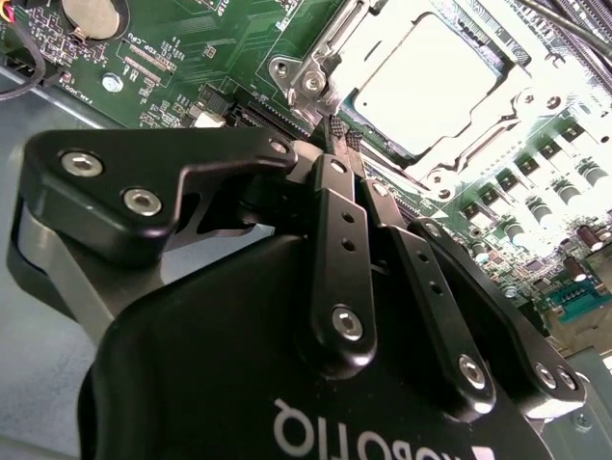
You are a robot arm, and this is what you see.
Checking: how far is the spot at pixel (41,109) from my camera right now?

About 0.148m

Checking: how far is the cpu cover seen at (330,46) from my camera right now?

About 0.137m

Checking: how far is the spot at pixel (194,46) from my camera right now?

About 0.145m

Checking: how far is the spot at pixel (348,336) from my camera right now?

About 0.069m

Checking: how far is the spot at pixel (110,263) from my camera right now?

About 0.073m

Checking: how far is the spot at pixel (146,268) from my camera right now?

About 0.076m

